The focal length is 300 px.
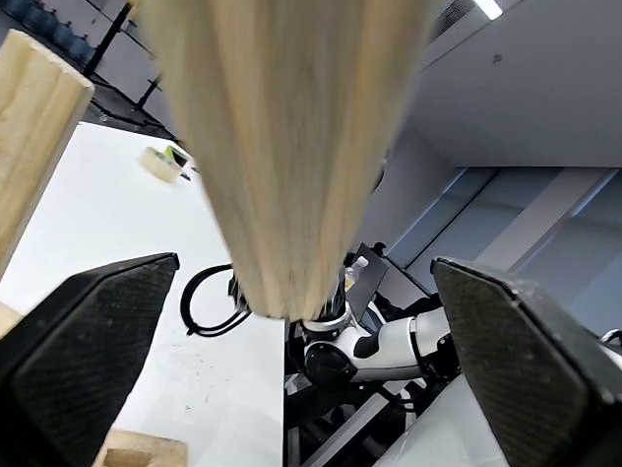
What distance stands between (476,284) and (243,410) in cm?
39.4

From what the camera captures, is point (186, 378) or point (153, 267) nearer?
point (153, 267)

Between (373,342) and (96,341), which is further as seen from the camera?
(373,342)

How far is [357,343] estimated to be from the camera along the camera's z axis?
0.40 metres

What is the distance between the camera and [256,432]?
14.28 inches

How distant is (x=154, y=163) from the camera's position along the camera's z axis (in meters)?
0.85

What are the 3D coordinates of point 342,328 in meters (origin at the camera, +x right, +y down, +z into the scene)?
(0.044, 0.131, 0.403)

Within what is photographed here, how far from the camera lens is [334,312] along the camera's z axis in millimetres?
383

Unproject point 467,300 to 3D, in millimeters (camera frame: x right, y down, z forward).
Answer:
(41, 18, 77)

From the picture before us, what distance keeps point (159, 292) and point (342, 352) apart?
345 mm

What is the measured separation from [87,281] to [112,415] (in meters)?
0.03

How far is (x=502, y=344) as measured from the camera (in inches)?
2.50

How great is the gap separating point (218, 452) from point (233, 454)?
0.060ft

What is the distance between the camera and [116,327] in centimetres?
6.8

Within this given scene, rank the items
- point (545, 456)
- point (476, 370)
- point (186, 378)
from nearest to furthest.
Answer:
1. point (545, 456)
2. point (476, 370)
3. point (186, 378)

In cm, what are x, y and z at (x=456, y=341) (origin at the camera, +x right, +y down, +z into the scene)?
(4.2, 3.1, 8.5)

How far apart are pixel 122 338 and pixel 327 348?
1.178 feet

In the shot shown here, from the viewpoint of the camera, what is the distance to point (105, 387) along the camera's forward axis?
63 mm

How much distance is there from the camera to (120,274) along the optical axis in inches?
2.78

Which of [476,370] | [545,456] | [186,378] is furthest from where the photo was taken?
[186,378]

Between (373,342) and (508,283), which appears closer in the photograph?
(508,283)

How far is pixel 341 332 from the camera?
0.40 metres

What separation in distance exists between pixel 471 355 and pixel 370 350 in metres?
0.33
